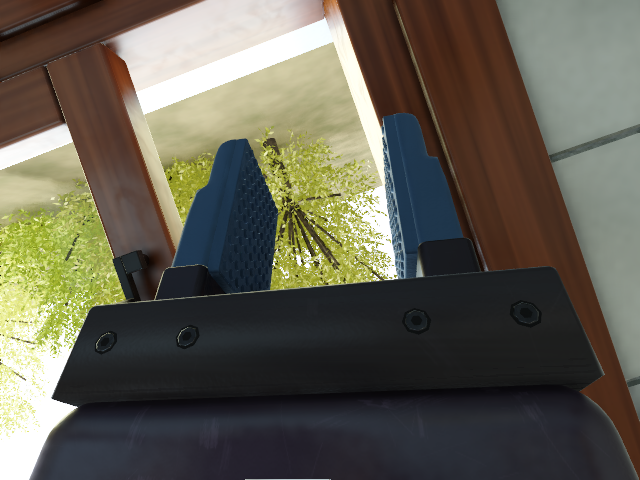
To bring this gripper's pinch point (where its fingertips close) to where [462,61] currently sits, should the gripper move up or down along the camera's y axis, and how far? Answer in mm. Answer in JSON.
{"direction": "up", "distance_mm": 119}

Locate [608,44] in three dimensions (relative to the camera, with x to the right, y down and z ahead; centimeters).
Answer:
(24.2, -16.4, 29.9)

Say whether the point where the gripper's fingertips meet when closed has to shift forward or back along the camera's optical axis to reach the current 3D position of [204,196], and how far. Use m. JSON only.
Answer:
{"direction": "back", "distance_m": 0.026}

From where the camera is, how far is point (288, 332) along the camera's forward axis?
6.5 cm

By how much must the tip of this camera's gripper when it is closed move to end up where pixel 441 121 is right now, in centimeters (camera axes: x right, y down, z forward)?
(9.8, -7.1, 16.2)

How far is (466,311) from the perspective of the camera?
6.1 centimetres

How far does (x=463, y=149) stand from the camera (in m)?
0.29

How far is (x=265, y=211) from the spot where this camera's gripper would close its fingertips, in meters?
0.03

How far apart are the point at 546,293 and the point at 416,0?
1.012 ft

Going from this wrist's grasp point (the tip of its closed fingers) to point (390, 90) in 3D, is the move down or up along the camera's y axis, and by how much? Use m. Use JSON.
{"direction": "up", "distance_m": 0.102}

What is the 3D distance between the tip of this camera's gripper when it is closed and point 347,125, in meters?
5.21

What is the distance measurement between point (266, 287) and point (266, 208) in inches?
1.16

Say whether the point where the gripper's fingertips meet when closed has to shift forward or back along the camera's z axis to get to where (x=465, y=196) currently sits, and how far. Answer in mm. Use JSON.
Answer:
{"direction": "forward", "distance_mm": 162}

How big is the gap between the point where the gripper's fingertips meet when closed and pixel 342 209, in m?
3.92

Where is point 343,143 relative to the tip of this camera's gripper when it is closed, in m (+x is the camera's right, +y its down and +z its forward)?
(0.398, -1.615, 5.919)

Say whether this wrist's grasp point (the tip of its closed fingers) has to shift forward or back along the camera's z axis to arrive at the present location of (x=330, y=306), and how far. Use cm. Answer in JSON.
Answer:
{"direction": "back", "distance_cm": 6.2}

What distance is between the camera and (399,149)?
0.327 ft

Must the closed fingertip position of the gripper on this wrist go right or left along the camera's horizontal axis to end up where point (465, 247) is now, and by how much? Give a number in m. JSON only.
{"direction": "right", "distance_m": 0.029}

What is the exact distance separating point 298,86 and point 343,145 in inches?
117.45

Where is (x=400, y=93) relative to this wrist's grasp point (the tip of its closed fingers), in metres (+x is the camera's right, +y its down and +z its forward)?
(0.067, -0.099, 0.173)
